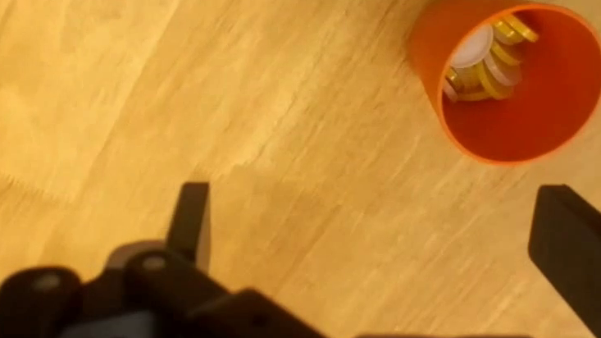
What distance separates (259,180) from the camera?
0.381 m

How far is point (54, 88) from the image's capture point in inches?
13.29

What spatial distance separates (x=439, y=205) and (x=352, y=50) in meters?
0.124

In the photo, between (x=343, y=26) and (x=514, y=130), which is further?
(x=343, y=26)

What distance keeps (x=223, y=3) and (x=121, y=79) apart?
0.074m

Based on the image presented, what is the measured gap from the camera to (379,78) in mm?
358

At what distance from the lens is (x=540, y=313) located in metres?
0.458

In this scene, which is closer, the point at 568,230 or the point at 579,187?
the point at 568,230

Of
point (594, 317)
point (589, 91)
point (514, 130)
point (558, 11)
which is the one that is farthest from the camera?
point (514, 130)

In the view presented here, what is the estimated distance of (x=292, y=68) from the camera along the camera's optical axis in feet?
1.144

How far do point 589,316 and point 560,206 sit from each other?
0.026 meters

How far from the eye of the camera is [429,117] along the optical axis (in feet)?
1.226

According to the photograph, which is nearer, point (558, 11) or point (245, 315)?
point (245, 315)

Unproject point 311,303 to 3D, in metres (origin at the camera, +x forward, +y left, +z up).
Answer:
(0.433, -0.007, -0.094)

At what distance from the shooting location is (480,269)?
0.433 metres

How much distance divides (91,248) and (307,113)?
168 mm

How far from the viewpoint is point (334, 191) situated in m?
0.391

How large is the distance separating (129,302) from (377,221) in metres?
0.306

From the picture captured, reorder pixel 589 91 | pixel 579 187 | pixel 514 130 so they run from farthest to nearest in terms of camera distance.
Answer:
pixel 579 187
pixel 514 130
pixel 589 91

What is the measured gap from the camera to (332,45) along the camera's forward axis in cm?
34.5

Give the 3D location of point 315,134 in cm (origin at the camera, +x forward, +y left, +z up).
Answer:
(37.1, -0.9, 2.1)

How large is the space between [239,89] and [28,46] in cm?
12.1

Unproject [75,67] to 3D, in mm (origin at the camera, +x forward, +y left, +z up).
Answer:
(333, 129, 58)
